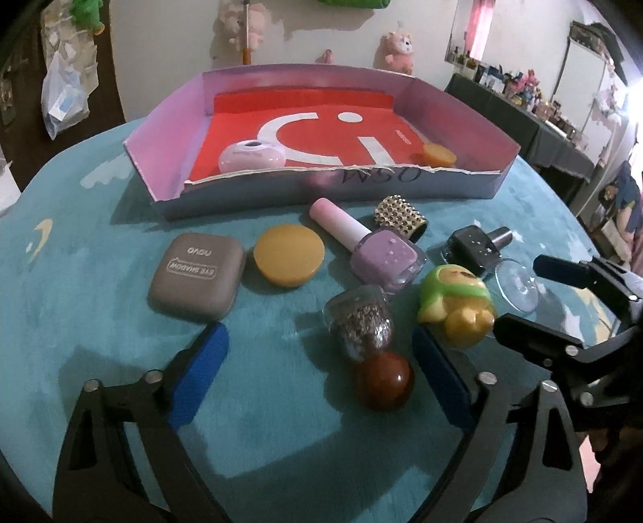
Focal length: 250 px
How much extra distance from the camera does the surface at (520, 253) have compared with the surface at (491, 276)?
=> approximately 2.6 cm
Would you say the surface at (114, 267) or the surface at (205, 433) is farther from the camera?
=> the surface at (114, 267)
How far from the camera would you say the surface at (332, 189) is?
=> approximately 16.1 cm
Checking: how far is the surface at (282, 107) from my camera right now?
=> approximately 28.8 cm
At what distance from the camera does the surface at (263, 90) appear?
=> approximately 27.2 cm
If you measured straight from the surface at (520, 253) to the surface at (205, 433) with a ruler, what would you get?
=> approximately 26.3 cm
